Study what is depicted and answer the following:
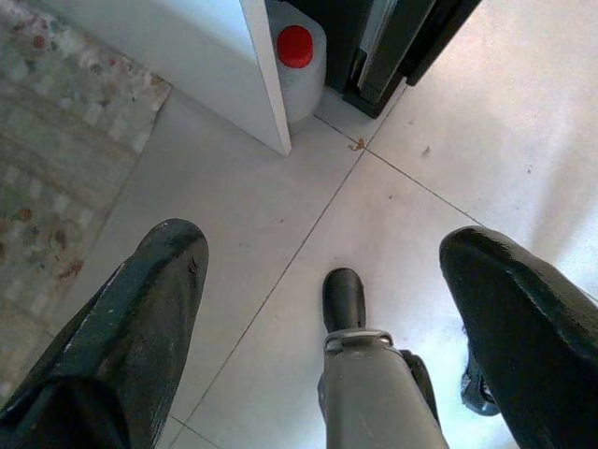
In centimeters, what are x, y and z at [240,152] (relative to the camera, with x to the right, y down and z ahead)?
(-10.5, -12.3, 65.2)

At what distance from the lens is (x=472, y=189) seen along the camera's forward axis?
639mm

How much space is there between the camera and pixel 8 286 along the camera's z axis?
658 mm

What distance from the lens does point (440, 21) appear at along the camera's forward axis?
41.4cm

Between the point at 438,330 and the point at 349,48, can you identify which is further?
the point at 438,330

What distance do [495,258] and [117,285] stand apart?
75 millimetres

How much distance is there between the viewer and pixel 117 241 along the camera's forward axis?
2.175 feet

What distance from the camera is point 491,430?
2.080 ft

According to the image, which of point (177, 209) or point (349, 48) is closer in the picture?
point (349, 48)

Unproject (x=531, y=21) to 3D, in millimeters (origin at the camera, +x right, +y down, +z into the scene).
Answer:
(384, -338, 635)

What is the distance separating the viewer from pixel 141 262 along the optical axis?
7.5 centimetres

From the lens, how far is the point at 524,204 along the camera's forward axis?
0.636 meters

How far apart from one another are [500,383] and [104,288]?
0.080m

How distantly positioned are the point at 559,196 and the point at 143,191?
709mm

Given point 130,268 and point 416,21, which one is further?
point 416,21

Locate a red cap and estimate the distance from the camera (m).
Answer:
(297, 56), 0.405 m

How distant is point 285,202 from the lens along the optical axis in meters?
0.650

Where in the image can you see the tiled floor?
(448, 168)
